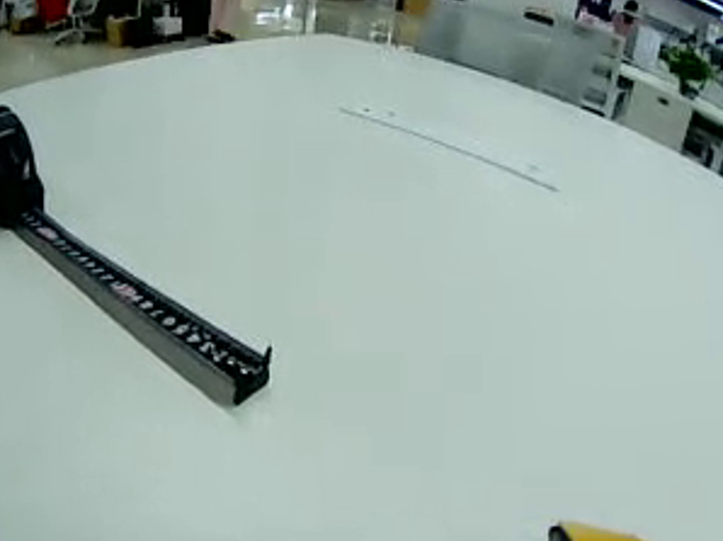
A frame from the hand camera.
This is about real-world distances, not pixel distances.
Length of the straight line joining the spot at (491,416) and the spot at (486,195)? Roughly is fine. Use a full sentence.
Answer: The segment joining the spot at (491,416) and the spot at (486,195) has a length of 29 cm.
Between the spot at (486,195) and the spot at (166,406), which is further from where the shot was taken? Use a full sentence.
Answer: Checking the spot at (166,406) against the spot at (486,195), the farther from the camera turns out to be the spot at (486,195).
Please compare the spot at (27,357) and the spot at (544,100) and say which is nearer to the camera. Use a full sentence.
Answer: Of the two, the spot at (27,357) and the spot at (544,100), the one nearest the camera is the spot at (27,357).
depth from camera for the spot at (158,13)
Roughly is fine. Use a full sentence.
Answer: The estimated depth of the spot at (158,13) from the camera is 441 cm.
